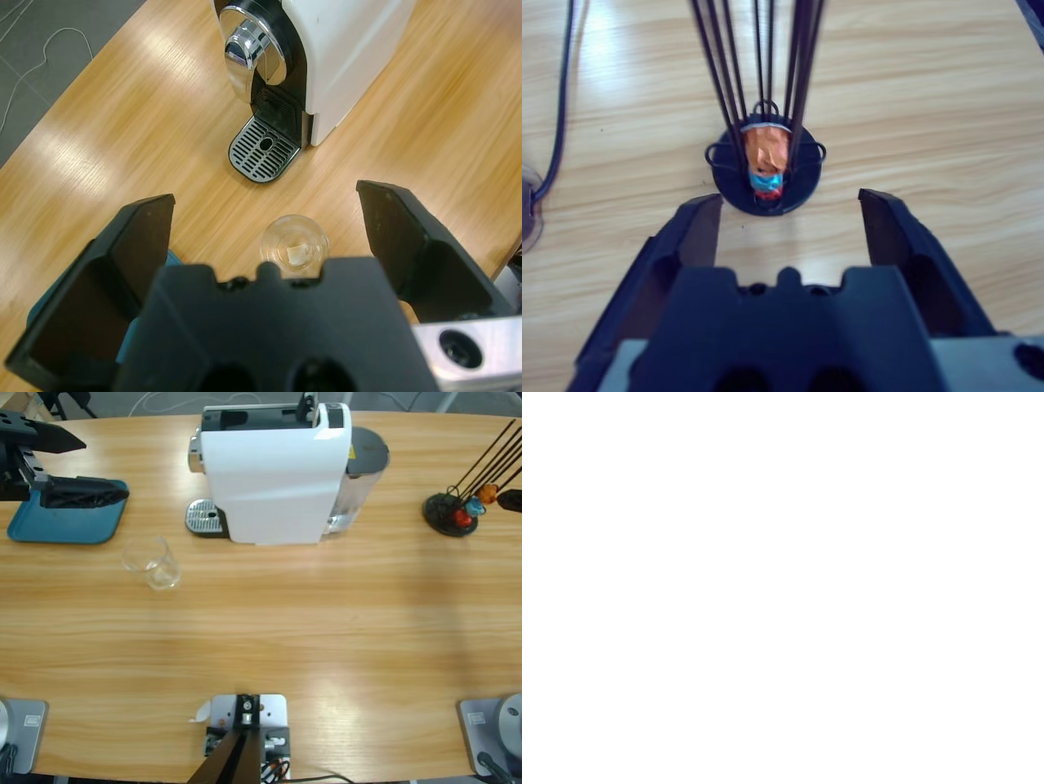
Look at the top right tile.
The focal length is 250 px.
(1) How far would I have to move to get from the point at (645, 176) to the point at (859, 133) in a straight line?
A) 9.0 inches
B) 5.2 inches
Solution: A
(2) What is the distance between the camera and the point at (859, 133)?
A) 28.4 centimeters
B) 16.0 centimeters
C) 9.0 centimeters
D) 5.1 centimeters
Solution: A
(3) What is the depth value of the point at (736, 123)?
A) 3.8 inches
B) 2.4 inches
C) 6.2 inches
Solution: C
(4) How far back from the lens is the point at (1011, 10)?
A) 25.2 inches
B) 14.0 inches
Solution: B
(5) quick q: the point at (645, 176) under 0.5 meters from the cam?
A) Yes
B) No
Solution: A
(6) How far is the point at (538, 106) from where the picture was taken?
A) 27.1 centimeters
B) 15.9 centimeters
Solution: A
